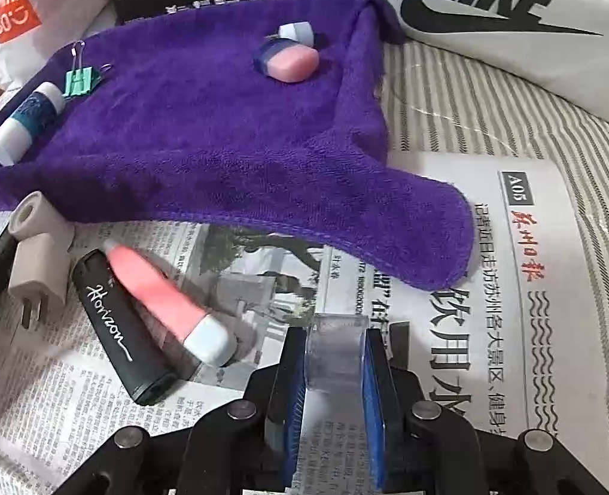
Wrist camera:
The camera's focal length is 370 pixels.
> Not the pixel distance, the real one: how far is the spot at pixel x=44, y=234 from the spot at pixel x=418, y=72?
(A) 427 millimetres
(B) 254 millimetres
(B) 254 millimetres
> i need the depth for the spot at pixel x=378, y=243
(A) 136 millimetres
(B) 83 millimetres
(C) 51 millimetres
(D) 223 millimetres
(A) 136 millimetres
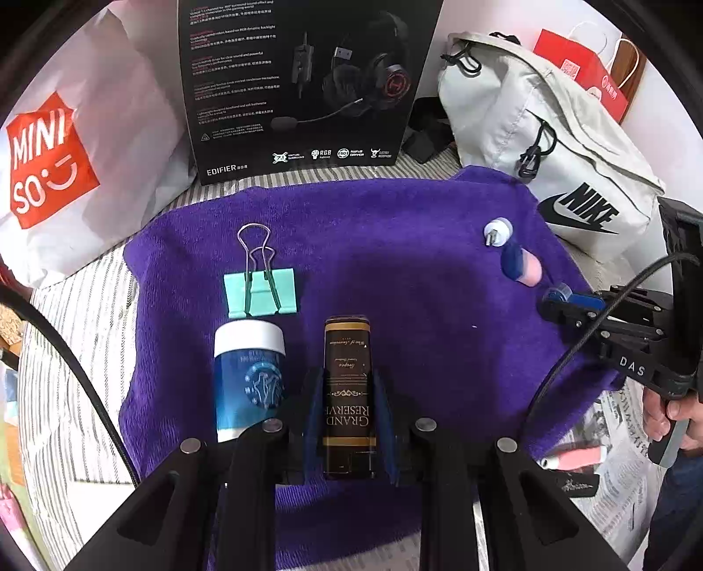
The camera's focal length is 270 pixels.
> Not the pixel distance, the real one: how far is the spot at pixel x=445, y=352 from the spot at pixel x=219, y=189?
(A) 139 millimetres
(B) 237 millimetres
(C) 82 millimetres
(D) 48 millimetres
(B) 237 millimetres
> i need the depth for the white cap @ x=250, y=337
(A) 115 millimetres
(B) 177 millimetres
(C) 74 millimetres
(A) 115 millimetres
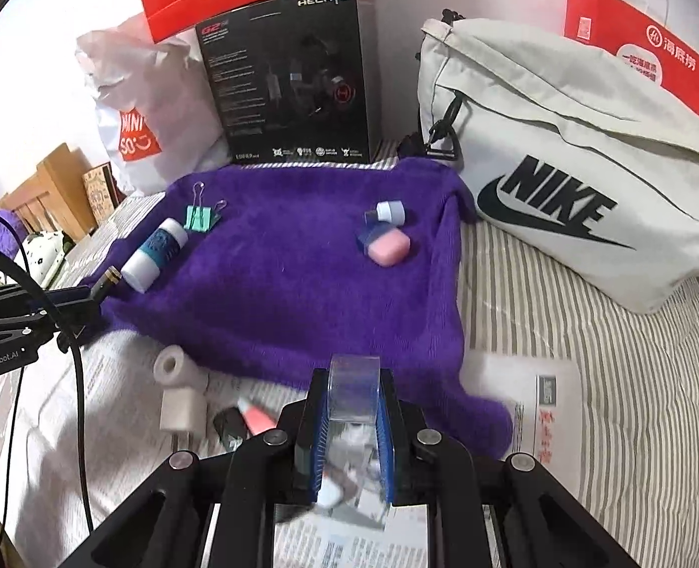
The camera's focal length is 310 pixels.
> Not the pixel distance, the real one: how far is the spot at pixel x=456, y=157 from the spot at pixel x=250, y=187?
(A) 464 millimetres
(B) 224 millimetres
(B) 224 millimetres
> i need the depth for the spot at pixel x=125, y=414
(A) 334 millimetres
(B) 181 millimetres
(B) 181 millimetres
